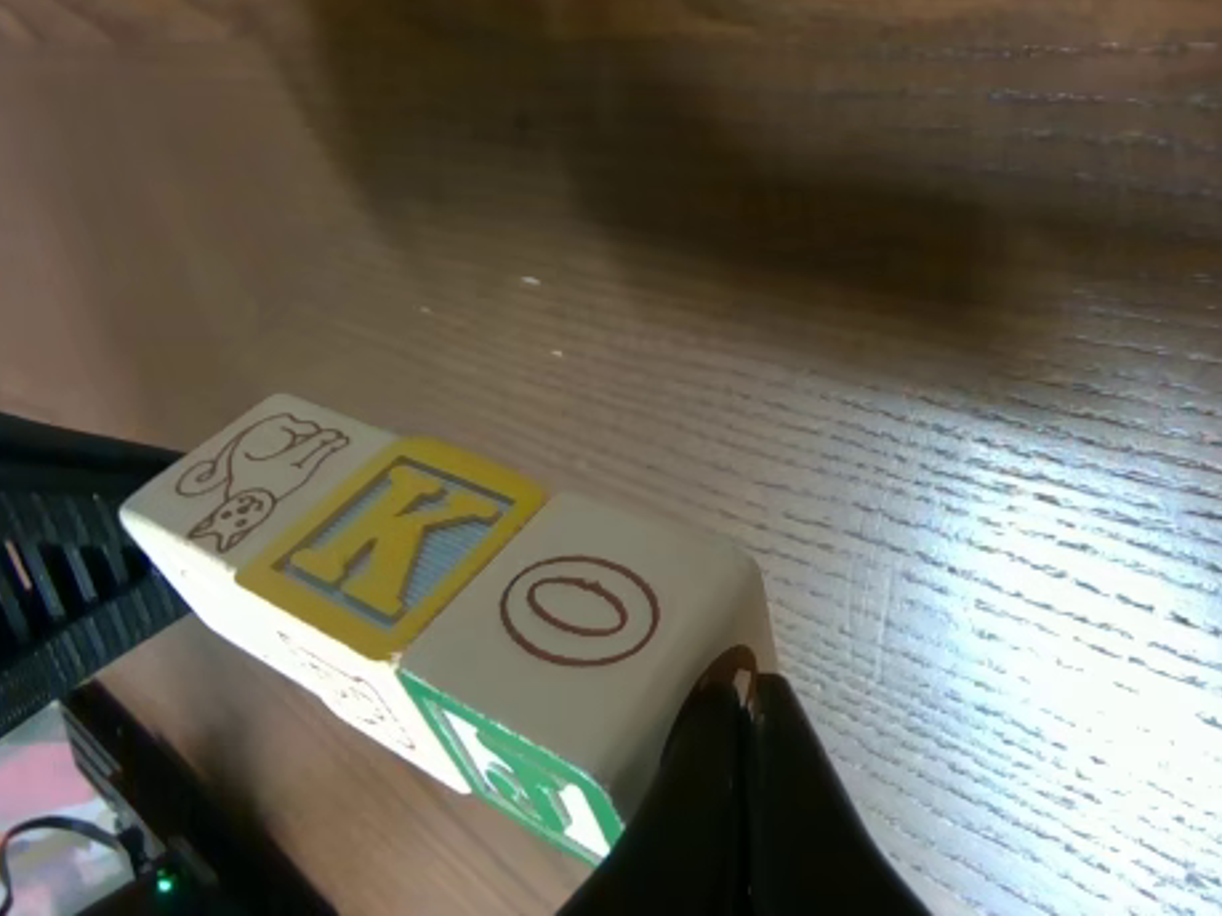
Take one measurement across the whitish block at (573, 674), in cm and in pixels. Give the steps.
Actual size ≈ 4.0 cm
Edge pixels: (475, 786), (699, 533)
Size in the image = √((699 − 475)² + (786 − 533)²) = 338 px
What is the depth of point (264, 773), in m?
0.40
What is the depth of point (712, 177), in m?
0.16
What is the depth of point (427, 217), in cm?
21.4
